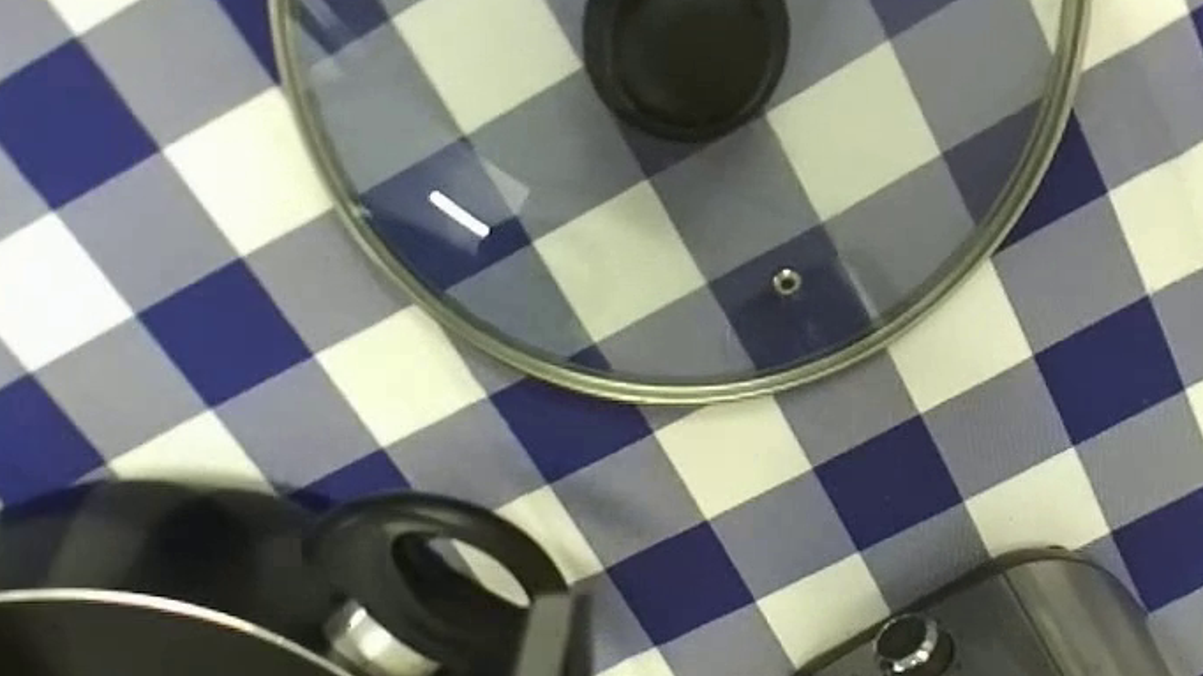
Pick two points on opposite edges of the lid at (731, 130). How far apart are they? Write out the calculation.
Real size ≈ 25.0 cm
Edges: (302, 130), (1061, 130)
Size in pixels = 1061 - 302 = 759 px
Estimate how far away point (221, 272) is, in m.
0.448
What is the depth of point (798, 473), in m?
0.489
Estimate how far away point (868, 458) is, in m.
0.487
